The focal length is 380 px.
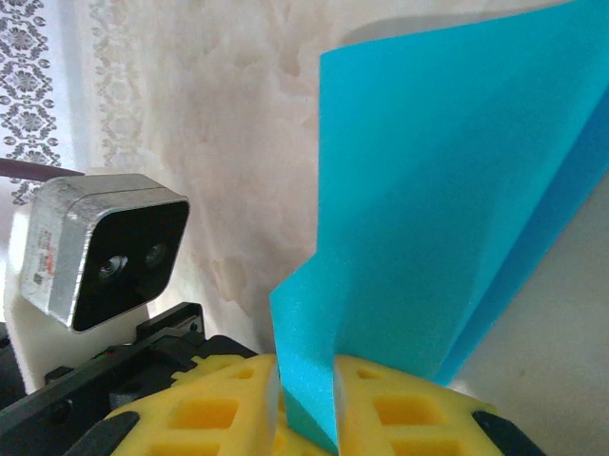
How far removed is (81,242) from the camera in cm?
10.4

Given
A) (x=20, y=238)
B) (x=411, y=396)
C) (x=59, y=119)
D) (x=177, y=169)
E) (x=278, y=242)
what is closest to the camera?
(x=411, y=396)

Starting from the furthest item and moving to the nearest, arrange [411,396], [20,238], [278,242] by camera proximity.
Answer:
[278,242] → [20,238] → [411,396]

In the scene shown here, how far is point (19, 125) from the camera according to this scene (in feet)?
1.90

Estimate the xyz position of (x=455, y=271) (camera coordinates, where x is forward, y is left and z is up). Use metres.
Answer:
(0.083, -0.034, -0.009)

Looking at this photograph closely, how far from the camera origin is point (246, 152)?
0.540 ft

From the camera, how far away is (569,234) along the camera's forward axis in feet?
0.23

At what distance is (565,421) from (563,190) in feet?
0.15

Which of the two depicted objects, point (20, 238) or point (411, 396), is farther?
point (20, 238)

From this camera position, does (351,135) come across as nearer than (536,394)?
No

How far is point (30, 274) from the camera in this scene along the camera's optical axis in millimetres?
115

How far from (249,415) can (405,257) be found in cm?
5.1

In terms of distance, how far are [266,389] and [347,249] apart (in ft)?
0.15

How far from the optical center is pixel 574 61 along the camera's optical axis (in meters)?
0.06

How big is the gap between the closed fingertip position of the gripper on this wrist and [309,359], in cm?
2.0

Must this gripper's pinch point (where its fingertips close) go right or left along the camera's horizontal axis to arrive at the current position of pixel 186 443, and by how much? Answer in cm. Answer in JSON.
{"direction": "left", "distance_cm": 1.9}

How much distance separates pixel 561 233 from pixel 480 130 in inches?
0.99

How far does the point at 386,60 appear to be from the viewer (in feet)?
0.30

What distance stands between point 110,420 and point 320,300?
0.06 metres

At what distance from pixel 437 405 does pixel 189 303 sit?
0.465ft

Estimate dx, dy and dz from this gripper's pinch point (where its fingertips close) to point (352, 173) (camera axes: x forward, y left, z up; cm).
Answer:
(1.0, -1.3, 5.2)

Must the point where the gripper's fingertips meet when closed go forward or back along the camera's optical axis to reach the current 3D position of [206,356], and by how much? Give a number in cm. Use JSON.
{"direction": "forward", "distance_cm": 4.8}

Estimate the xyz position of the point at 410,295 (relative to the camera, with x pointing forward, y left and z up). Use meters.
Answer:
(0.092, -0.026, -0.016)

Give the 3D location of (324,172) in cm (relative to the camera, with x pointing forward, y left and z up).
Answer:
(11.3, -0.6, 1.8)

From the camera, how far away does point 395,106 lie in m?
0.09

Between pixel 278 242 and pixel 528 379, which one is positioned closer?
pixel 528 379

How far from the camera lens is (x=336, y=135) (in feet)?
0.35
